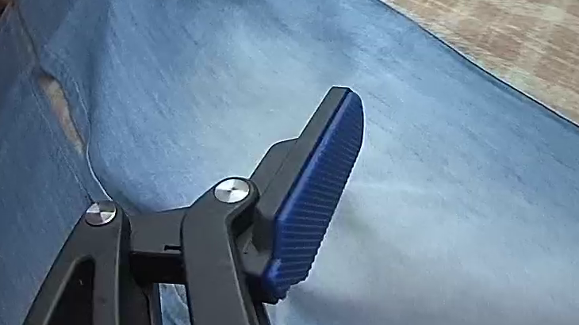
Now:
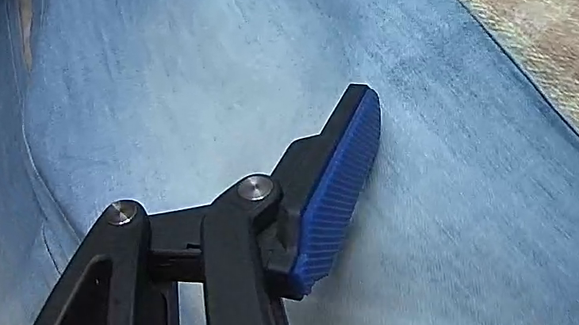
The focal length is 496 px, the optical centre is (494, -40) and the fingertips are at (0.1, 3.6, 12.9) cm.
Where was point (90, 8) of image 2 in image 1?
[136, 76]
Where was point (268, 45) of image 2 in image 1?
[289, 69]
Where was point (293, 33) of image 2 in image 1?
[306, 58]
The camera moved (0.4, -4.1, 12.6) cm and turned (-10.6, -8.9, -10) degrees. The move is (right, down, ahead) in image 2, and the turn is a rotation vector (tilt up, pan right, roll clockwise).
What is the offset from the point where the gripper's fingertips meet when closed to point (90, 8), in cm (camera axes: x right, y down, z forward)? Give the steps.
In image 1: (136, 76)
Lens distortion: too large to triangulate
Depth ≈ 18.2 cm
Right of the camera ≈ -19.9 cm
Down from the camera ≈ 2.4 cm
Offset = (right, down, depth) − fingertips = (-19.9, 2.4, 18.2) − (0.1, 3.6, 12.9) = (-20.0, -1.2, 5.3) cm
Is that point where the fingertips would close? no
